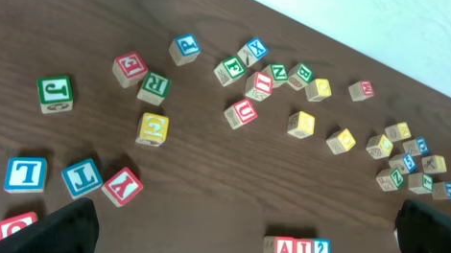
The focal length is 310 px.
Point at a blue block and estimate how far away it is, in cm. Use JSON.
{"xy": [82, 174], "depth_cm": 31.5}
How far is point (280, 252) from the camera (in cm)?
39.3
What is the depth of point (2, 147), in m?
0.316
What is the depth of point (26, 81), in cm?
34.5
